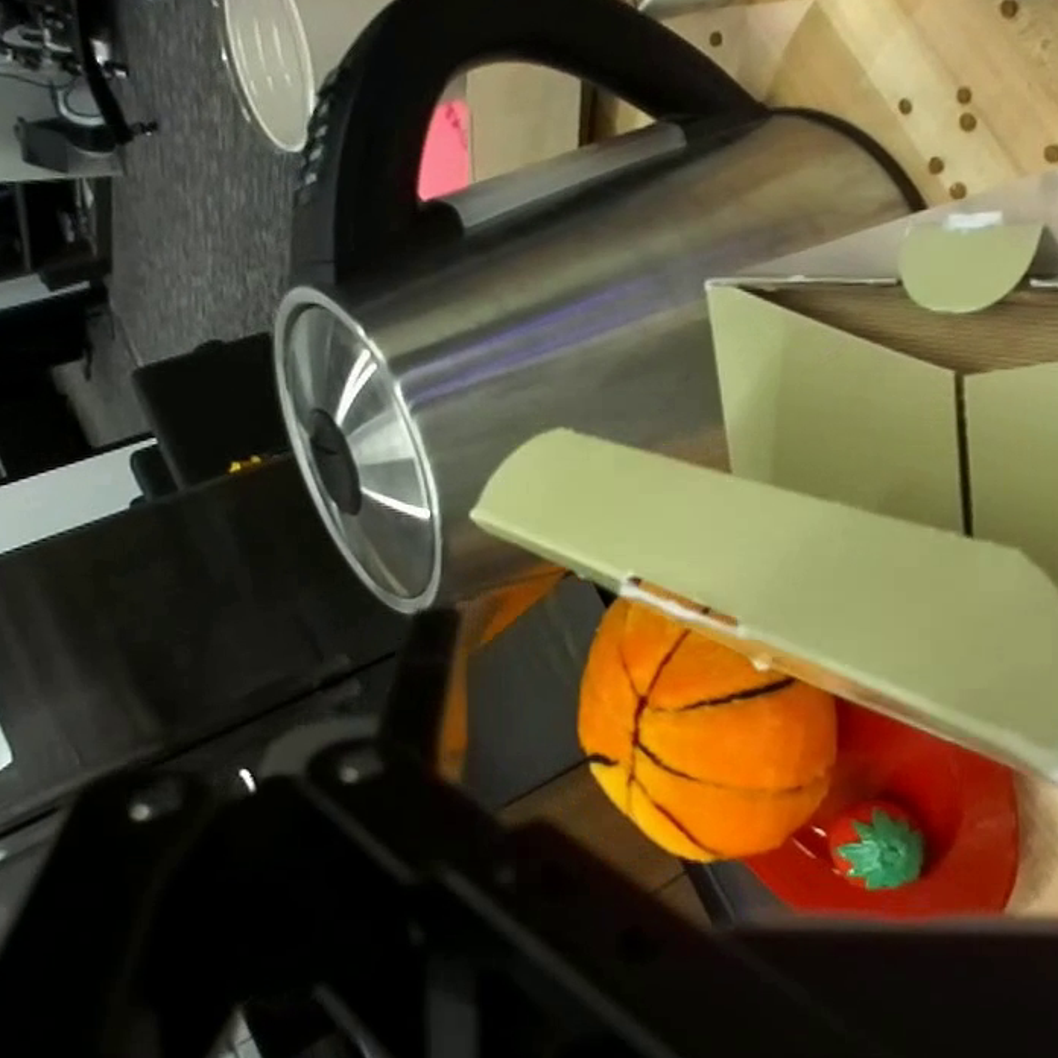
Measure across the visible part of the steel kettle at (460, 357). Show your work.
True span ≈ 22.7 cm
Endpoints: (330, 532), (693, 48)
Span in pixels = √((693 - 330)² + (532 - 48)²) = 605 px
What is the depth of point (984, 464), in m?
0.233
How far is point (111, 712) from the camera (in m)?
2.210
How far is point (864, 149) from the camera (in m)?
0.421
